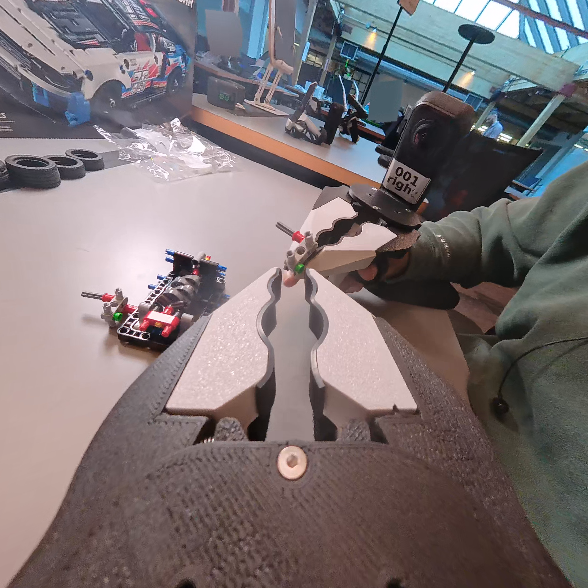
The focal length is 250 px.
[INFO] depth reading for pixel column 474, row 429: 2.4 inches
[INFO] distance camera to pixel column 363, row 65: 196.4 inches
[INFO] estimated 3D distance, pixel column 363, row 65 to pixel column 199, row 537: 273.6 inches
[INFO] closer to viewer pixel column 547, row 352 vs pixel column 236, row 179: Pixel column 547, row 352
